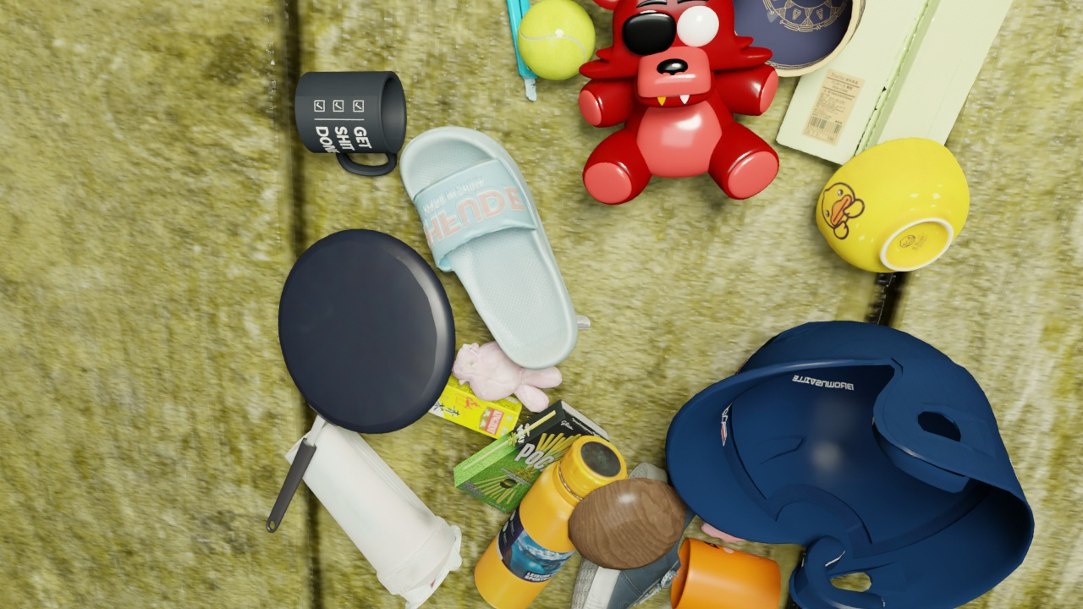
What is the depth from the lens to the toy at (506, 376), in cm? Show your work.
Edge pixels: (455, 360), (549, 398)
Physical span across the view: about 10.3 cm
Span in pixels = sqrt((549 - 455)^2 + (398 - 360)^2) = 101 px
Focal length: about 780 px
Depth = focal length * physical span / span in pixels = 780 * 10.3 / 101 = 79.5 cm
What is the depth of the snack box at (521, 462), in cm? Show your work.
Edge pixels: (472, 497), (583, 414)
Physical span across the view: about 14.5 cm
Span in pixels = sqrt((583 - 472)^2 + (497 - 414)^2) = 139 px
Depth = focal length * physical span / span in pixels = 780 * 14.5 / 139 = 81.4 cm
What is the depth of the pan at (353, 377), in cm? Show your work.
Edge pixels: (391, 236), (270, 531)
Physical span across the view: about 31.5 cm
Span in pixels = sqrt((391 - 270)^2 + (531 - 236)^2) = 319 px
Depth = focal length * physical span / span in pixels = 780 * 31.5 / 319 = 77.0 cm
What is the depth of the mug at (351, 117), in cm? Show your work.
Edge pixels: (295, 122), (405, 122)
Physical span across the view: about 10.0 cm
Span in pixels = 405 - 295 = 110 px
Depth = focal length * physical span / span in pixels = 780 * 10.0 / 110 = 70.9 cm
